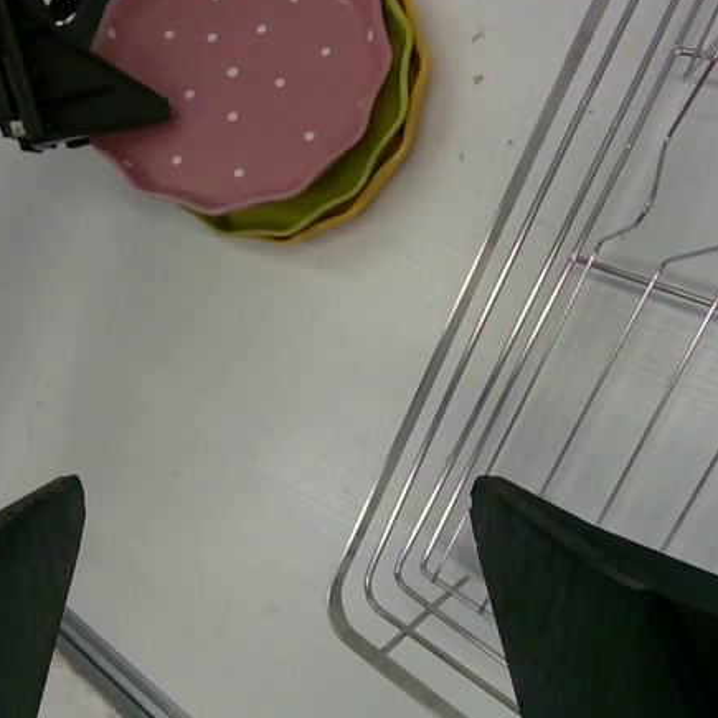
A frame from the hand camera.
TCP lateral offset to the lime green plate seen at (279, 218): 0.3 centimetres to the right
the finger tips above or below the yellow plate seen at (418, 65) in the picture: below
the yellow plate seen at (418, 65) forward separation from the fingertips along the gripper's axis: 32.2 centimetres
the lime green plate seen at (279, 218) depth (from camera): 43.1 centimetres
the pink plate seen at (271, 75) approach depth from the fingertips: 34.5 centimetres
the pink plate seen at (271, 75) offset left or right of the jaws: 0.2 centimetres to the left
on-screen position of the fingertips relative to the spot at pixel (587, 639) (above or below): above
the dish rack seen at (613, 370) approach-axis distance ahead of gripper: 15.4 centimetres
